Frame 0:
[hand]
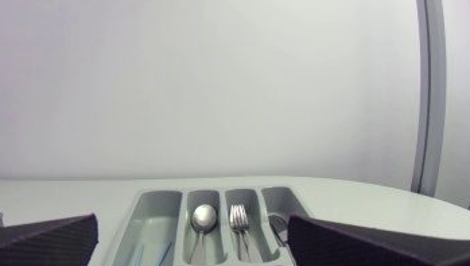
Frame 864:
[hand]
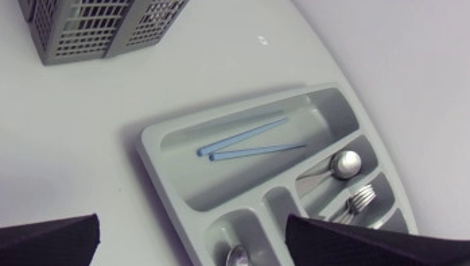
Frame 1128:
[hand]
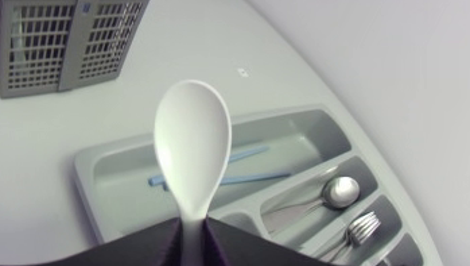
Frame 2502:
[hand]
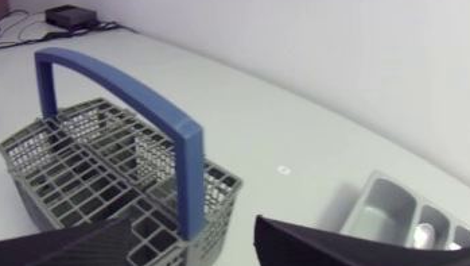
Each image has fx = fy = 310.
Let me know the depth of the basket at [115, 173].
around 25.1 cm
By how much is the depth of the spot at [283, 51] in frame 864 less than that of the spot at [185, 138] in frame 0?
24.7 cm
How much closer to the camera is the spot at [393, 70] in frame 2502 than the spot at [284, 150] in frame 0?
26.3 cm
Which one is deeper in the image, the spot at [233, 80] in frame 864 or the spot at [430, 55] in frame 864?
the spot at [430, 55] in frame 864
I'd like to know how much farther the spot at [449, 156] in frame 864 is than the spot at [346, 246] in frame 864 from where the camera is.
around 50.0 cm
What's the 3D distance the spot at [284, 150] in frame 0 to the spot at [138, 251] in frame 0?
around 50.5 cm
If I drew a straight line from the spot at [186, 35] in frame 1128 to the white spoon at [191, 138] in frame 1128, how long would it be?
around 42.3 cm
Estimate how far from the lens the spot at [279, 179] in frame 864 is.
around 29.2 cm
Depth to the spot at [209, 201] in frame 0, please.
around 55.0 cm
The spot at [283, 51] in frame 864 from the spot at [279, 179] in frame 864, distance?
around 31.3 cm
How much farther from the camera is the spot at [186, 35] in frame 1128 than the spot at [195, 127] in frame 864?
21.9 cm
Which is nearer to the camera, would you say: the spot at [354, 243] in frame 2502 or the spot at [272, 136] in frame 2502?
the spot at [354, 243] in frame 2502
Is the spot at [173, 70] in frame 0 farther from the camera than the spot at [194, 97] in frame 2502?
yes
